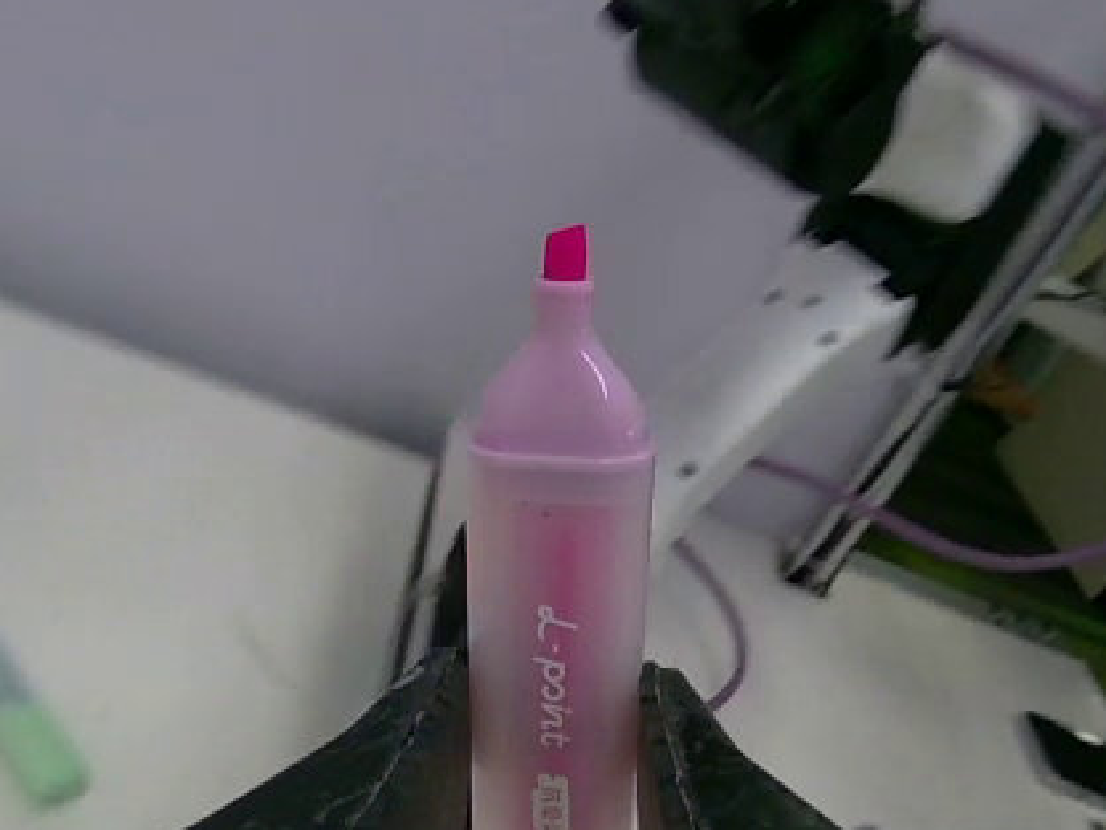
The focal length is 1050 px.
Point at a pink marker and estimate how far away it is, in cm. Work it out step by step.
Location: (560, 449)
Edge pixels: (471, 582), (646, 589)
Apparent span = √((646 - 471)² + (589 - 582)²) = 175 px
Real span ≈ 2.2 cm
Depth = focal length × real span / apparent span = 1050 × 2.2 / 175 = 13.2 cm
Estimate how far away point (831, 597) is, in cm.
83.1
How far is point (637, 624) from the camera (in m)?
0.137
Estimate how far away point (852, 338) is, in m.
0.486
